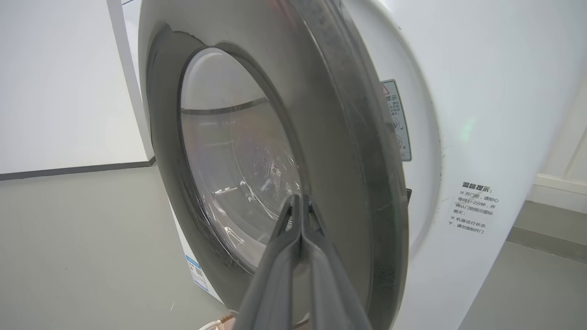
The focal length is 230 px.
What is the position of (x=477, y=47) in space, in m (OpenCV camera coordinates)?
(0.140, -0.103, 0.163)

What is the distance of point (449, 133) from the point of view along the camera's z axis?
0.207 meters

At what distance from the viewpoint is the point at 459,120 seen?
197mm

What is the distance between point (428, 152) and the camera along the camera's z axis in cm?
22.5

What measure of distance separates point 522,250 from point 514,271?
12.9cm

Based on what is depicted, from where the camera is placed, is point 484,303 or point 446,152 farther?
point 484,303

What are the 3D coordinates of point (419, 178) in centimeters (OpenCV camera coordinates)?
(13.4, -0.5, 23.6)

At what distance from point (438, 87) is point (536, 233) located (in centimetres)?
101.6

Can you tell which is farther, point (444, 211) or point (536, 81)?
point (444, 211)

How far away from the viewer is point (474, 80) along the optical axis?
0.175 metres

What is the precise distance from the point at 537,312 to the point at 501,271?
0.140 metres

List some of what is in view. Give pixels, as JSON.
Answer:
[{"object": "warning label", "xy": [396, 119]}]

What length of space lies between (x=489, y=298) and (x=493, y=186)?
63.0cm

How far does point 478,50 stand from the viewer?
16.3 cm

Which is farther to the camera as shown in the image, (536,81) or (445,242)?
(445,242)

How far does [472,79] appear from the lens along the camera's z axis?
0.176 m

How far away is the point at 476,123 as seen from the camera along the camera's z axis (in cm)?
18.6

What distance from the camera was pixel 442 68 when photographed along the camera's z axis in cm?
19.1
